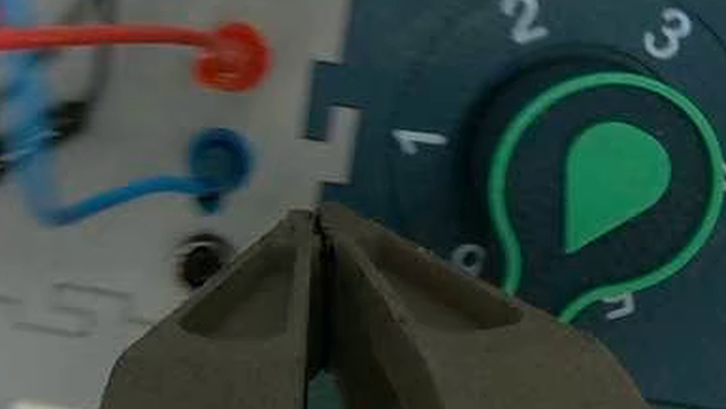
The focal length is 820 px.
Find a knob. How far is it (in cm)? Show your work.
Location: (600, 181)
Endpoints: (484, 216), (714, 131)
Size in pixels = sqrt((714 - 484)^2 + (216 - 131)^2) = 245 px
Real size: about 4.3 cm
Depth = focal length * real size / size in pixels = 820 * 4.3 / 245 = 14.4 cm
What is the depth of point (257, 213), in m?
0.173
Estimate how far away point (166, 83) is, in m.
0.169
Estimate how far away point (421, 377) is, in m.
0.079
